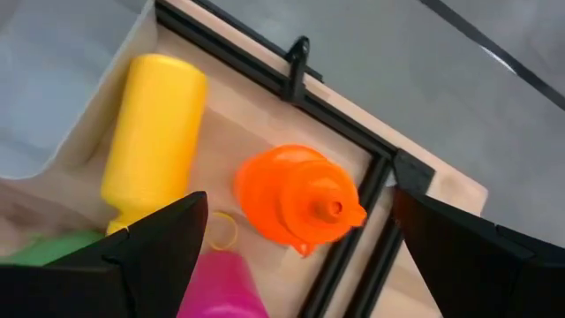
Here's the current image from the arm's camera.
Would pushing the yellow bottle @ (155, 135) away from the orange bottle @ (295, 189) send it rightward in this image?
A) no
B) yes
A
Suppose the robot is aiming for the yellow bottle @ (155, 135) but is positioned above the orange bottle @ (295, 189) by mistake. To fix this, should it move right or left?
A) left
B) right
A
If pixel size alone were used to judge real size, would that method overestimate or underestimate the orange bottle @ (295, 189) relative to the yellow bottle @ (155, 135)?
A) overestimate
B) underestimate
A
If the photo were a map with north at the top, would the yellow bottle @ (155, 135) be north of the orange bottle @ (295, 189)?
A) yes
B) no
A
